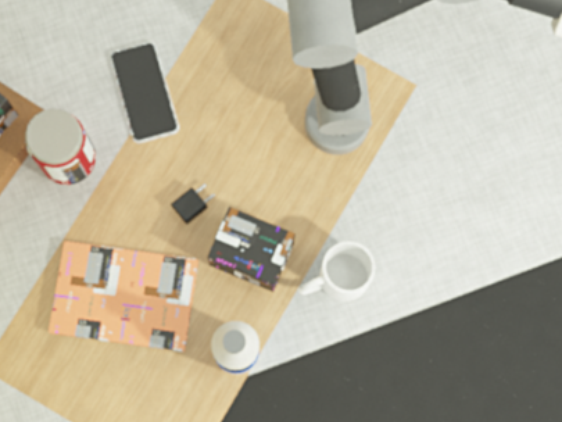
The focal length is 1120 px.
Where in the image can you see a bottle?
[235,347]

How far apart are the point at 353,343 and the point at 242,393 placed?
0.271m

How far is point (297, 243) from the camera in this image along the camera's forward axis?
1604mm

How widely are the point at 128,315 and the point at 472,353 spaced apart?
1.149 metres

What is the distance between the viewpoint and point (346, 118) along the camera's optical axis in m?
1.489

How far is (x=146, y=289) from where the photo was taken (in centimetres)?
156.8

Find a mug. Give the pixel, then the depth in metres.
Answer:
[344,272], 1.592 metres

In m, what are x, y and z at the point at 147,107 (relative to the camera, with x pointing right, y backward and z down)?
(-0.194, -1.634, -0.150)

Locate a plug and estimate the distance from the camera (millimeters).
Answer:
(190, 204), 1587 millimeters

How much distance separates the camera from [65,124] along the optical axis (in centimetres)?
150.7

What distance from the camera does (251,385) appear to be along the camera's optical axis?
2472 millimetres

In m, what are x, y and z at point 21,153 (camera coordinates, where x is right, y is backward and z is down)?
(-0.368, -1.591, -0.081)

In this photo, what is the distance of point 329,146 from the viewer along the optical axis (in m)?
1.601

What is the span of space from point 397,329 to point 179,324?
1.034 m

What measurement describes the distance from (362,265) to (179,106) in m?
0.355

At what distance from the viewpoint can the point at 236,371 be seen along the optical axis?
1.504 metres

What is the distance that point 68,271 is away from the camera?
1.571 m
